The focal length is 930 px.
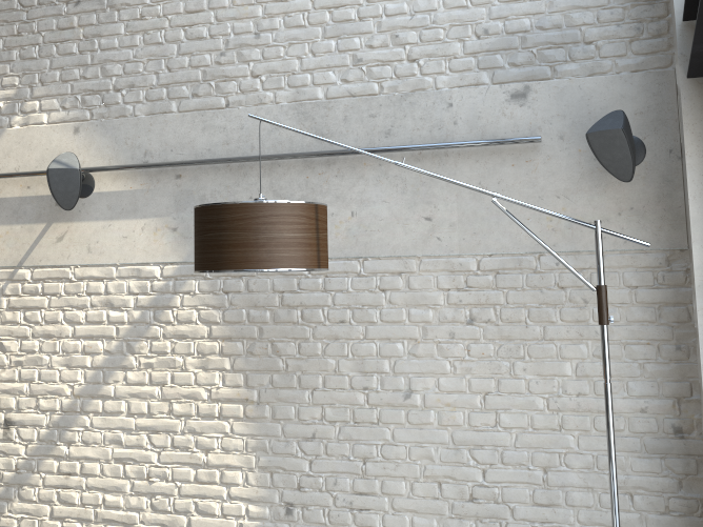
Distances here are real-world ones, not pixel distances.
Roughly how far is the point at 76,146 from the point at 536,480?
2.88 metres

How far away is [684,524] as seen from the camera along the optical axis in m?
4.07

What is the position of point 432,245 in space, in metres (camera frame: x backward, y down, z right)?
(-4.39, -0.09, 0.37)

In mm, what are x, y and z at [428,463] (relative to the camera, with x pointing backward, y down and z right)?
(-4399, 900, 347)

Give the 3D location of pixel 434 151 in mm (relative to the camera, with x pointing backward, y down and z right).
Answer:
(-4389, -526, 390)

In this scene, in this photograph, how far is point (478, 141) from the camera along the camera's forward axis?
4276 mm

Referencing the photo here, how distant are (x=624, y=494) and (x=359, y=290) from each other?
56.5 inches

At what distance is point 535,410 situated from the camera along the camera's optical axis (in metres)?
4.26

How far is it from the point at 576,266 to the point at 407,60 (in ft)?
4.08

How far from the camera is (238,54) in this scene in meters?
4.70

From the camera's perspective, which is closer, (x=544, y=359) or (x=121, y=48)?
(x=544, y=359)

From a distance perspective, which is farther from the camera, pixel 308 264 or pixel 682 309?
pixel 682 309

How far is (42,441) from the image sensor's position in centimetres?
502

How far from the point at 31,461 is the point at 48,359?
543 millimetres

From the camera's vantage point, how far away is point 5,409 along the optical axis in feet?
16.7

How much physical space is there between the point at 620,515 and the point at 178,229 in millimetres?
2452

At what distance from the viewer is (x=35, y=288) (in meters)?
5.05

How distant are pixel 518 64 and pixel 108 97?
7.18 ft

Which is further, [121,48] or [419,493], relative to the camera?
[121,48]

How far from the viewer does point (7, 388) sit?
5.09 m

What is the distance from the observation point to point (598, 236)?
12.5ft

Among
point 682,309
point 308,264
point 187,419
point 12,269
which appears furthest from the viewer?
point 12,269

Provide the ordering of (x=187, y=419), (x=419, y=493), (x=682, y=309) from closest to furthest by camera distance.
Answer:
(x=682, y=309), (x=419, y=493), (x=187, y=419)
